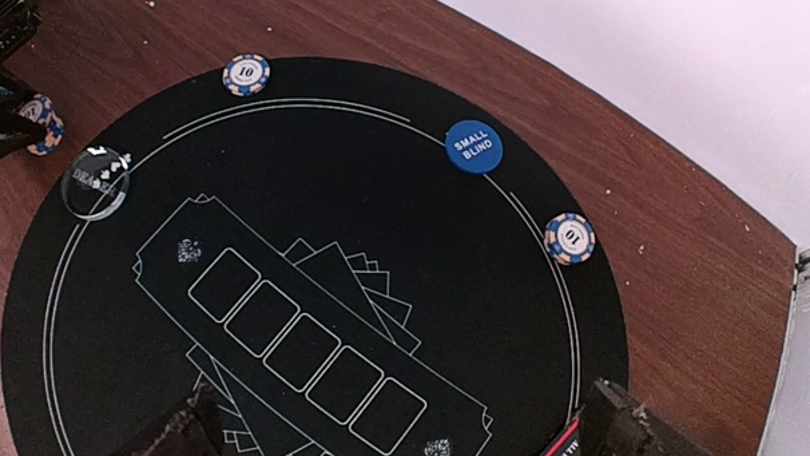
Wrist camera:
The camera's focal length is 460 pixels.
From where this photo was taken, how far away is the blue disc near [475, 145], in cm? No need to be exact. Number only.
37
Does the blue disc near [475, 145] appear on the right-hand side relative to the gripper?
Yes.
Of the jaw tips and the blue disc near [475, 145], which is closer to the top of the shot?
The blue disc near [475, 145].
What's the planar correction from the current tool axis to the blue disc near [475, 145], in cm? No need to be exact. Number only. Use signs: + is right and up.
[6, -4]
